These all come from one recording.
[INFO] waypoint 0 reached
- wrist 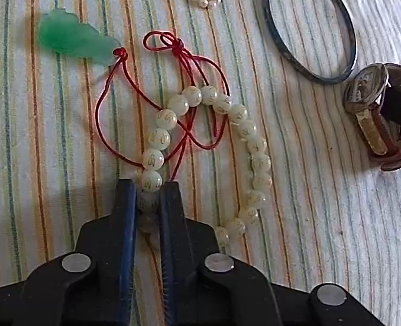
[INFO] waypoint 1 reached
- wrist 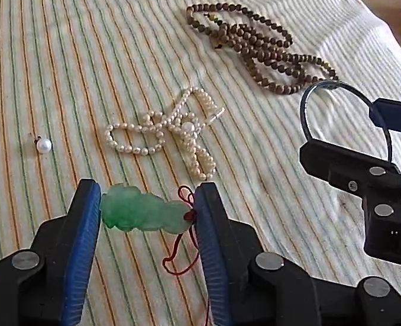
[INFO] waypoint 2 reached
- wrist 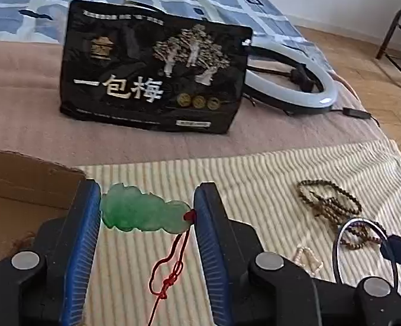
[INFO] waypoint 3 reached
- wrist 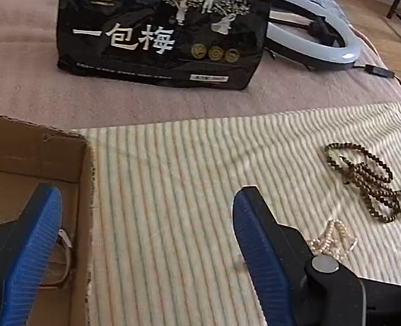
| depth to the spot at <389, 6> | 1.932m |
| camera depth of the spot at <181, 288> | 0.274m |
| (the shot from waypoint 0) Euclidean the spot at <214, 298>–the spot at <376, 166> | 0.152m |
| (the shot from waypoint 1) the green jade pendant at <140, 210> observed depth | 0.121m |
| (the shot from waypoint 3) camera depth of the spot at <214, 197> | 0.338m |
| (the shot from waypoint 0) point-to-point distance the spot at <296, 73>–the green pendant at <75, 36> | 0.106m |
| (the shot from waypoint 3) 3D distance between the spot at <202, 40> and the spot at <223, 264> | 0.238m |
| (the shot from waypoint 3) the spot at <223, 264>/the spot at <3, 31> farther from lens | the spot at <3, 31> |
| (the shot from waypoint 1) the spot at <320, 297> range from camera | 0.080m |
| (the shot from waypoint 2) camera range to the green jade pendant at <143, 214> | 0.121m |
